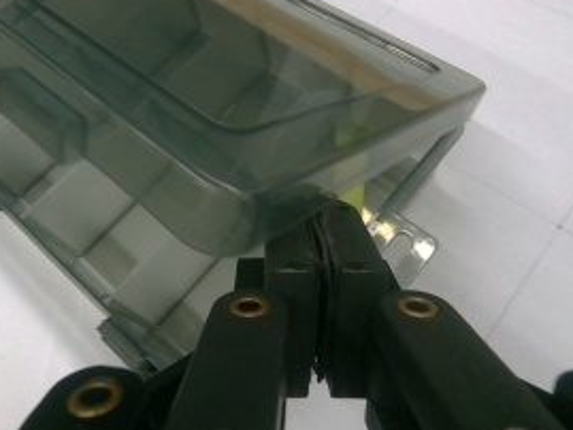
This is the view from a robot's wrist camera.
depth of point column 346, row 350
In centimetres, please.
About 8 cm
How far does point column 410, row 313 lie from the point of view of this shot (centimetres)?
About 7 cm
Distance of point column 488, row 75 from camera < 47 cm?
Yes
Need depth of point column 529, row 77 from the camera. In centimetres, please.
About 22 cm
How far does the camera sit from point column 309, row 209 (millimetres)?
About 98 mm
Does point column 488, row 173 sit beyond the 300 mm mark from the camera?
No
